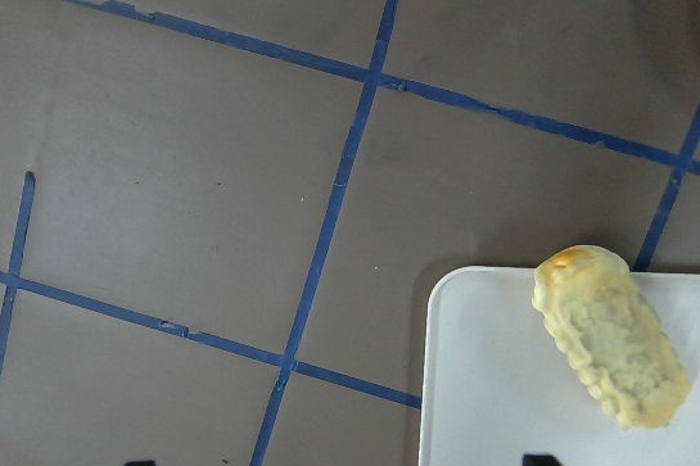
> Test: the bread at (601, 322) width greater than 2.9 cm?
Yes.
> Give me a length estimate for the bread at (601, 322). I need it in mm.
150 mm.
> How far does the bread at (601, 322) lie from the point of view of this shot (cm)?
41.4 cm.
